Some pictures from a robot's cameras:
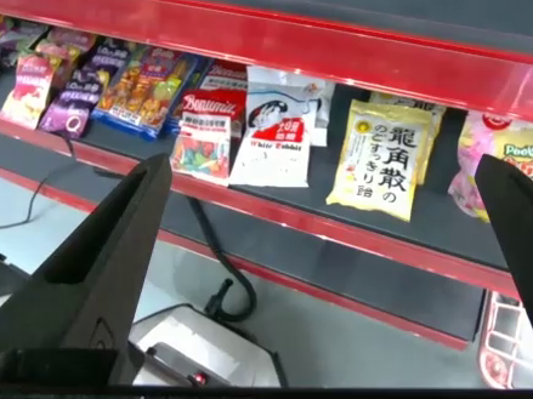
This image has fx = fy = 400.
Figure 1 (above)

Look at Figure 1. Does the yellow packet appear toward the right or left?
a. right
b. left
a
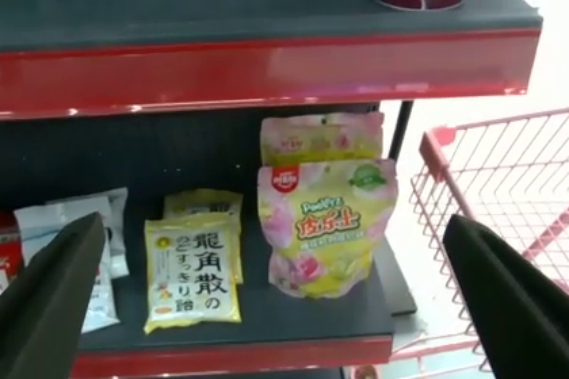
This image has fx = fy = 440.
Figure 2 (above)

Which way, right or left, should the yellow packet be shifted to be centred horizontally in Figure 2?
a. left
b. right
b
